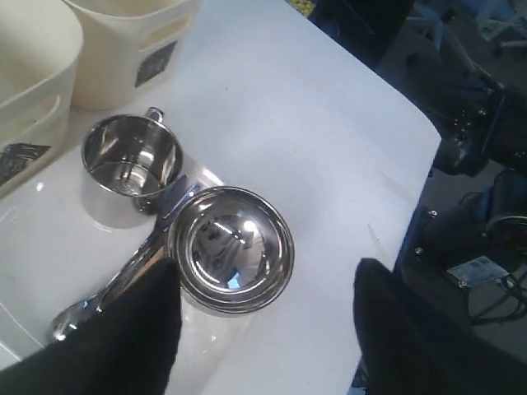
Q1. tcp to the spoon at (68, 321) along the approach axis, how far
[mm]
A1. 168 millimetres

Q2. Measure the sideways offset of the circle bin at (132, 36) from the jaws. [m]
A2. 0.119 metres to the left

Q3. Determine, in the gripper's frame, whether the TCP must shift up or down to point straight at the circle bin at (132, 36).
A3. up

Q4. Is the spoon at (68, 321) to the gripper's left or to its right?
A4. left

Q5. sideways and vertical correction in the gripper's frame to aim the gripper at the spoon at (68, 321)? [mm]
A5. 159 millimetres to the left / 152 millimetres down

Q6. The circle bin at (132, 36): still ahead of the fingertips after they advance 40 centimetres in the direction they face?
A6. nope

